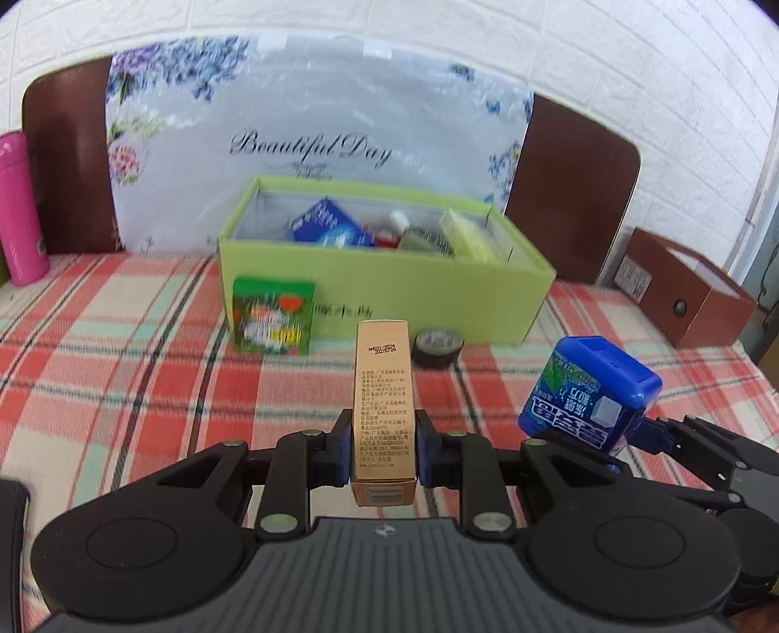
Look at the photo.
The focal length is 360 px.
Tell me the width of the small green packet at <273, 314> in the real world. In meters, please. approx. 0.06 m
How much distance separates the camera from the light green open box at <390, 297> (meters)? approx. 0.28 m
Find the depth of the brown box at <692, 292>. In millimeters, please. approx. 368 mm
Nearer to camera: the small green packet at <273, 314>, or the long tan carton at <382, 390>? the long tan carton
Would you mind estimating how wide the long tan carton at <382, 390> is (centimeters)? approx. 2 cm
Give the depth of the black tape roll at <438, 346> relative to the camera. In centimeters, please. approx. 30 cm
